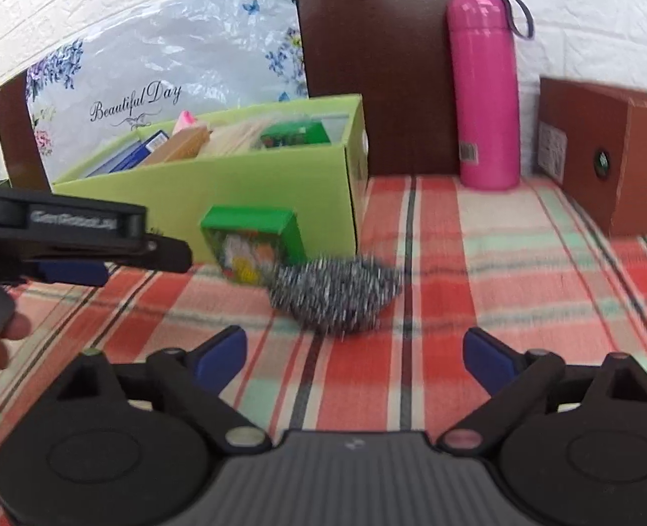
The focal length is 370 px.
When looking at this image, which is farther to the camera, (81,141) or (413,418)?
(81,141)

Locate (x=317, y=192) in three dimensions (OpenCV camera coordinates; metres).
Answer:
(-0.004, -0.045, 0.237)

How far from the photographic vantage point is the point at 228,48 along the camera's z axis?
1.161 feet

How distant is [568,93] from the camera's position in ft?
0.83

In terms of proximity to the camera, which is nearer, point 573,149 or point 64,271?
point 64,271

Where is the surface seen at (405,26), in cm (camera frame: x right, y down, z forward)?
(7.9, -23.8, 31.2)

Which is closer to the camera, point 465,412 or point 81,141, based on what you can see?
point 465,412

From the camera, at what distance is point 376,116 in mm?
369

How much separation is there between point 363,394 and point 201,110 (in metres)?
0.37

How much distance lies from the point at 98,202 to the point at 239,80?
1.016 feet

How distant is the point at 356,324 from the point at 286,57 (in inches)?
11.84

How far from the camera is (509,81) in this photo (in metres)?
0.27

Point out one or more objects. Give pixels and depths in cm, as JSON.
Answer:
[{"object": "pink flask", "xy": [485, 92], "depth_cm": 28.3}, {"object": "red plaid tablecloth", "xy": [528, 266], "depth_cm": 22.4}]

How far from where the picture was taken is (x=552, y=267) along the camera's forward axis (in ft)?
0.71

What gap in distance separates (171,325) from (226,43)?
1.007ft

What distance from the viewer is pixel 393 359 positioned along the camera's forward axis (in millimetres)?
188

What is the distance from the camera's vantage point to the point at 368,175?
0.38m

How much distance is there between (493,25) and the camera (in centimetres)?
24.9
